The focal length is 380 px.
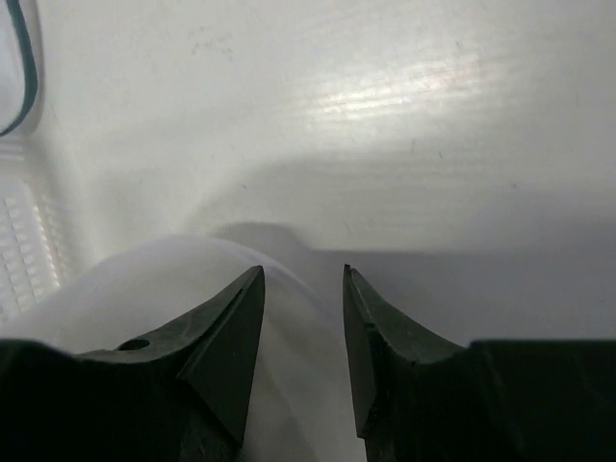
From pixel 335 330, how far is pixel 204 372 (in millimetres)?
100

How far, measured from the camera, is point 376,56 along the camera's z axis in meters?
0.12

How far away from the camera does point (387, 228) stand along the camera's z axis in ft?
0.46

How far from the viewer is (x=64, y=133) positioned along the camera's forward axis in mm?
264

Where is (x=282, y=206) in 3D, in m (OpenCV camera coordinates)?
(-0.015, -0.010, 0.165)

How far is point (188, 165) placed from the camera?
19.5 cm

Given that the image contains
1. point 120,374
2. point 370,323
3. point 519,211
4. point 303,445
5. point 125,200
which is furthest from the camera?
point 125,200

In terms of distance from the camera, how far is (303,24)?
5.28 inches

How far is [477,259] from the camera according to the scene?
12.3 centimetres

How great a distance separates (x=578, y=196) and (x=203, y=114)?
0.15 m

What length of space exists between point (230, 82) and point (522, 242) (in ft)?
0.42

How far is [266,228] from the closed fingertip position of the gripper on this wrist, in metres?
0.04

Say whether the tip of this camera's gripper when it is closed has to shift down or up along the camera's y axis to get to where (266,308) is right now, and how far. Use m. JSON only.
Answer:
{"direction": "down", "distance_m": 0.021}

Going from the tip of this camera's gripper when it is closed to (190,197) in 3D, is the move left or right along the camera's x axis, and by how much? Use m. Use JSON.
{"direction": "left", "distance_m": 0.062}

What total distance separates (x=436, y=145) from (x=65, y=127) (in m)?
0.26

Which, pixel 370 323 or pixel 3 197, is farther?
pixel 3 197

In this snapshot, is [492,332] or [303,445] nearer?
[492,332]

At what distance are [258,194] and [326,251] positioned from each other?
4.2cm

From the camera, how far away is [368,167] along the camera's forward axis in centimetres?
13.6

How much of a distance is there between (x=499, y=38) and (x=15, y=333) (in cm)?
37.3

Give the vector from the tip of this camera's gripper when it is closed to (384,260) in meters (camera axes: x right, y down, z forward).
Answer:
(0.031, -0.007, -0.006)

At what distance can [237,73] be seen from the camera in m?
0.16

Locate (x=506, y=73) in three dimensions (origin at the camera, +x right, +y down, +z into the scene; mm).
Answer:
(53, -43, 103)

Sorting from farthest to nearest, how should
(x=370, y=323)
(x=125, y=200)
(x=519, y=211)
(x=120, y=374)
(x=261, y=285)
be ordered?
(x=125, y=200) → (x=261, y=285) → (x=519, y=211) → (x=370, y=323) → (x=120, y=374)

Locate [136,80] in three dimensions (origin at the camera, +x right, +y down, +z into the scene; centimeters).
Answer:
(-9.6, -8.0, 20.0)

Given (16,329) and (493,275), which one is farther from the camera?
(16,329)

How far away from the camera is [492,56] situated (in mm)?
104
